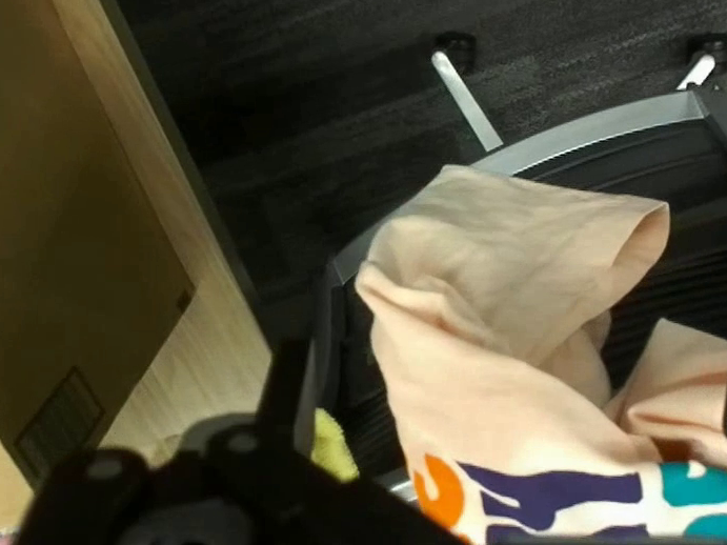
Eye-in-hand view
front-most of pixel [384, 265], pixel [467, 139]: pixel [384, 265]
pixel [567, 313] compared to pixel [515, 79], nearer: pixel [567, 313]
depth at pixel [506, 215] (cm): 31
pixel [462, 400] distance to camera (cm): 23
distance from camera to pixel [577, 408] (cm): 22
